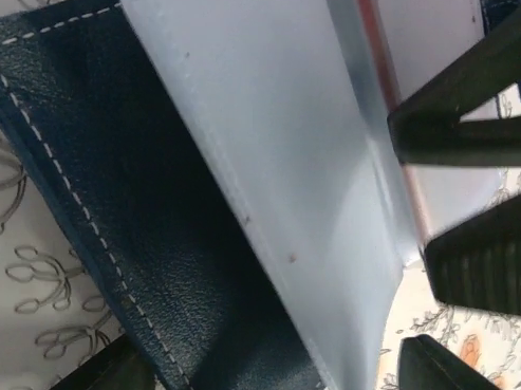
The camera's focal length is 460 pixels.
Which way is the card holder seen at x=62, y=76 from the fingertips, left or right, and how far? My estimate is 3.3 cm to the left.
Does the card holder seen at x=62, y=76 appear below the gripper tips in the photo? No.
